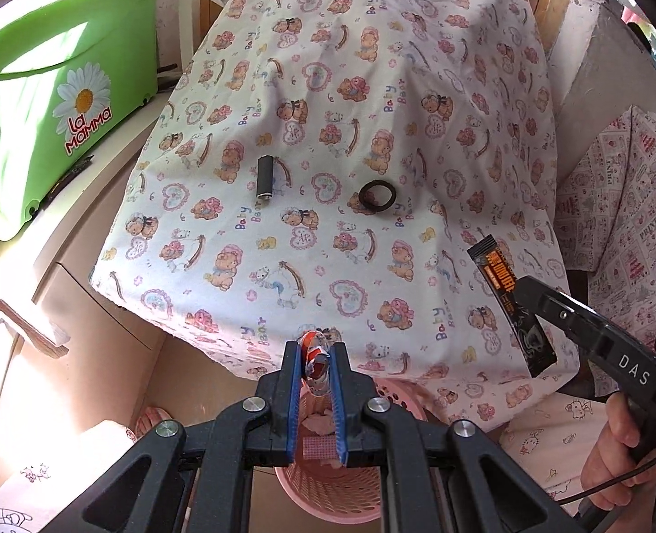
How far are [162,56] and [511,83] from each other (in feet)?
2.06

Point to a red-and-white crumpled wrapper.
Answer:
[315,367]

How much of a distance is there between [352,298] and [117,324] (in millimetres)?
397

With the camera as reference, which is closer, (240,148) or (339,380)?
(339,380)

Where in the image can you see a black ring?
(377, 196)

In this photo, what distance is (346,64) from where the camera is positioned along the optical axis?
0.839 feet

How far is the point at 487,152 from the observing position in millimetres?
284

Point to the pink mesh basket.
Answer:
[337, 495]

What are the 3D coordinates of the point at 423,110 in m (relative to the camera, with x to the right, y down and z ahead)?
(0.106, -0.171, 0.264)

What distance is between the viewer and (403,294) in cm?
25.3

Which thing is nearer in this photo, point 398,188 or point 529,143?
point 398,188

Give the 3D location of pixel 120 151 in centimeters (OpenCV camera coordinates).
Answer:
(-28.5, -16.6, 29.0)

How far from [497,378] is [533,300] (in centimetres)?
13.5

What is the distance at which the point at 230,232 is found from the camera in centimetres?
26.2

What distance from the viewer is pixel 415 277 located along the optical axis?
0.874ft

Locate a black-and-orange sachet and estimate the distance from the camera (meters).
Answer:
(510,303), 0.156 meters

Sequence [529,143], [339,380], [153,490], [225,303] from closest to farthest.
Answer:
[153,490], [339,380], [225,303], [529,143]

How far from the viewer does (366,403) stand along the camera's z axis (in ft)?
0.26

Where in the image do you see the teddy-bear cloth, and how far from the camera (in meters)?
(406,109), 0.256 meters

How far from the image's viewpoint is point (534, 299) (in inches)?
5.48

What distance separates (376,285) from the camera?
25.4 cm

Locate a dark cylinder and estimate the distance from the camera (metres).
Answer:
(264, 176), 0.284 metres

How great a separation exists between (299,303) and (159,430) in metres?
0.17
